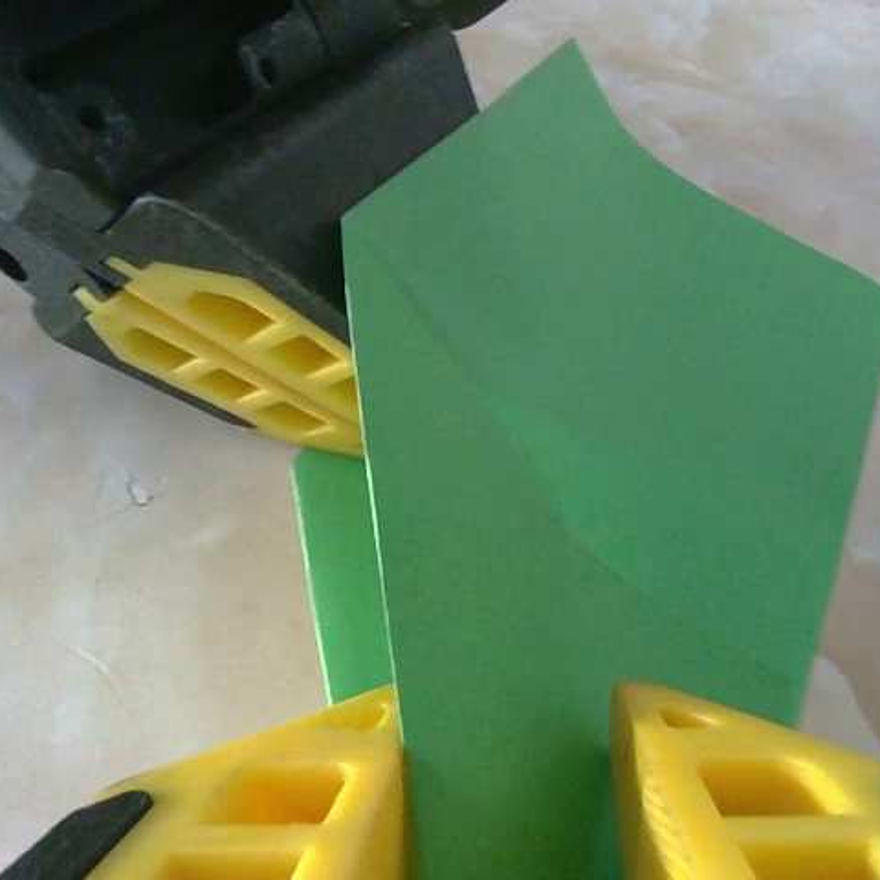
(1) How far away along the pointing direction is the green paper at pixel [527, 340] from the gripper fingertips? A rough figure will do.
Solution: Still 4 centimeters.
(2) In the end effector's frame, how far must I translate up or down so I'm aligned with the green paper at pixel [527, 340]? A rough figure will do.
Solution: Shift 4 centimeters up.
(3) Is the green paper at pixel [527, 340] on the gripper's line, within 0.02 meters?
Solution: nope
